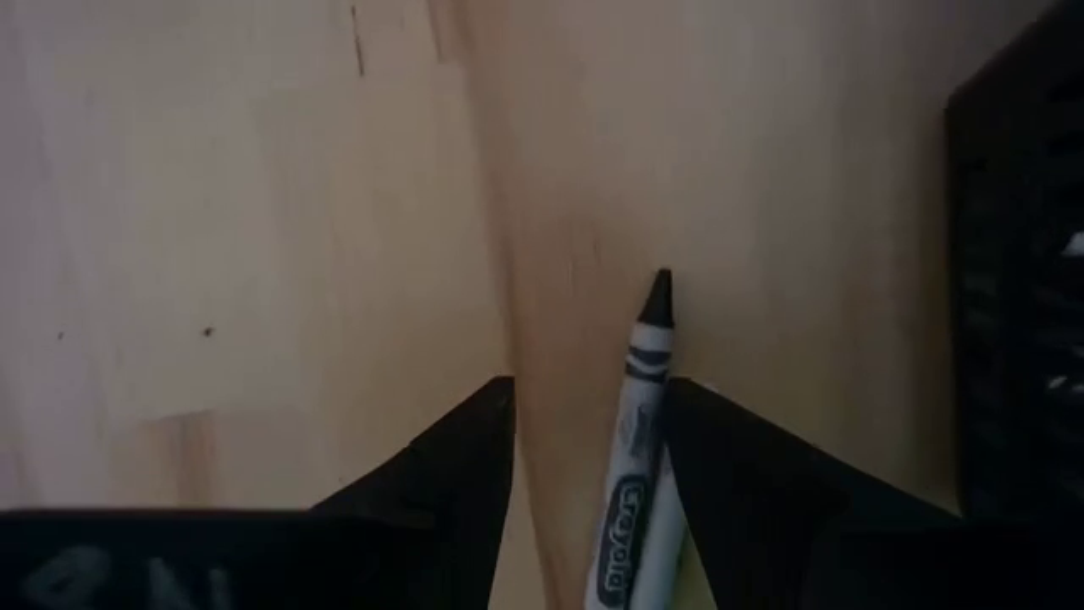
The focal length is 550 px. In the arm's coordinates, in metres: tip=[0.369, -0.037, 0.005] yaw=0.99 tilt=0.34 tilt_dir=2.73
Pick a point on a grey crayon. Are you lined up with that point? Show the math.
Grey crayon: pixel (632, 456)
Going straight down, the gripper lands at: (595, 398)
Gap right in the picture ≈ 0.007 m
Gap up in the picture ≈ -0.011 m
Picture right, in the arm's axes = (cos(yaw), sin(yaw)) = (cos(0.99), sin(0.99)) = (0.549, 0.836)
Picture up, in the arm's axes = (-sin(yaw), cos(yaw)) = (-0.836, 0.549)
Move = gap right · picture right + gap up · picture up = 0.007 · (0.549, 0.836) + (-0.011) · (-0.836, 0.549) = (0.013, 0.000) m
Target = tip + move = (0.369, -0.037) + (0.013, 0.000) = (0.382, -0.037) m
Length of the move = √(0.013² + 0.000²) = 0.013 m
Lined up (within 0.02 m)? 0.013 < 0.02, so yes
